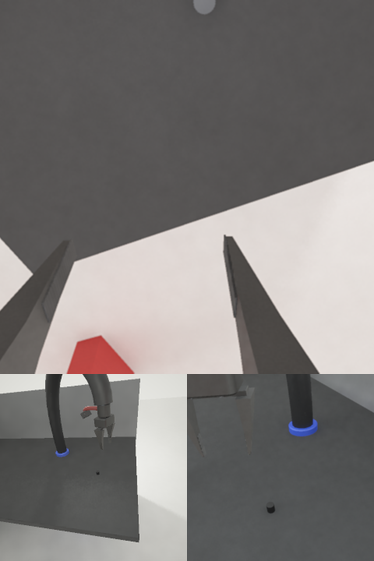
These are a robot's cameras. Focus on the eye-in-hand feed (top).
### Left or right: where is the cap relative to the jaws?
right

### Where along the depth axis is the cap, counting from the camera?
25.3 cm

